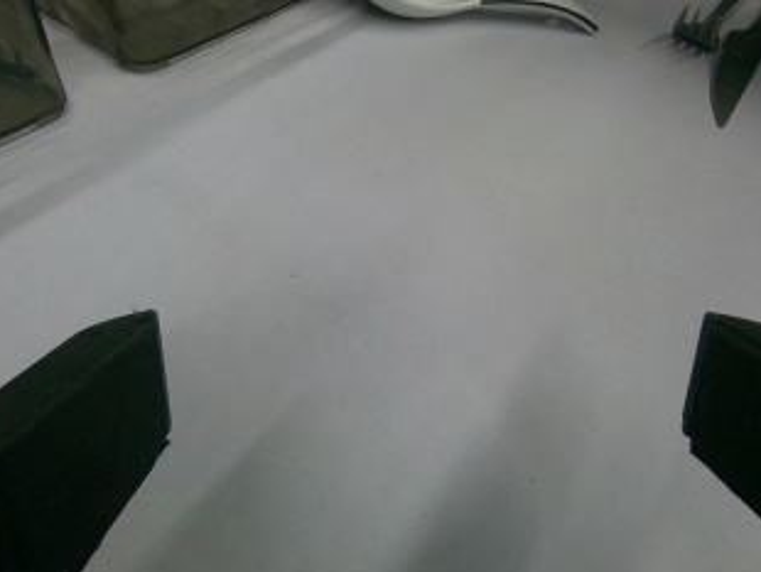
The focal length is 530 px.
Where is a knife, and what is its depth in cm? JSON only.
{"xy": [747, 42], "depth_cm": 28.7}
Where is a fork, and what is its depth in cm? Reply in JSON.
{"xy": [698, 30], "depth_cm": 28.0}
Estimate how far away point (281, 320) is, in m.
0.143
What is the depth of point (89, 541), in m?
0.065
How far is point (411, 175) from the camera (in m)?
0.184
